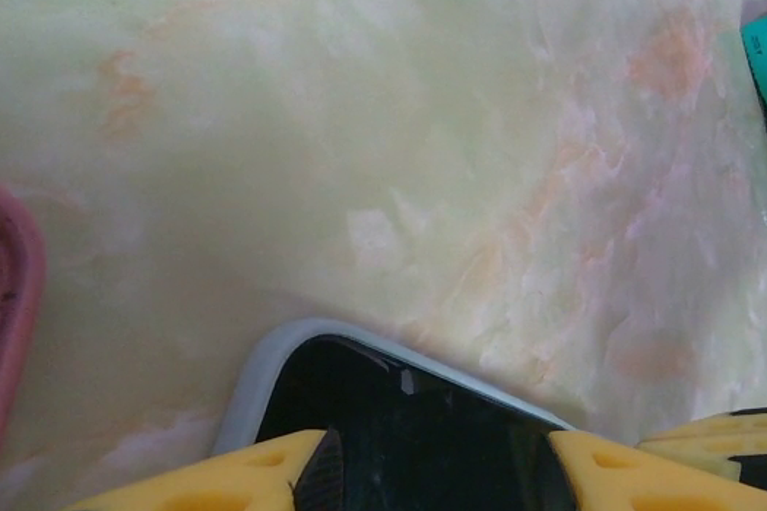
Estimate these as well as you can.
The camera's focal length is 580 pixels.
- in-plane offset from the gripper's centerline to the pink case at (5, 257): Left by 6.2 centimeters, then up by 3.1 centimeters.
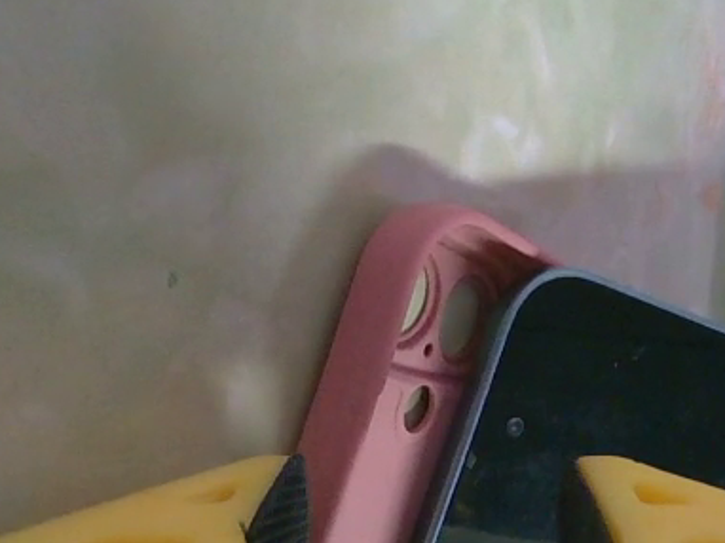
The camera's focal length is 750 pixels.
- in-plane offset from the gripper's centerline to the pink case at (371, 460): Left by 0.9 centimeters, then down by 1.1 centimeters.
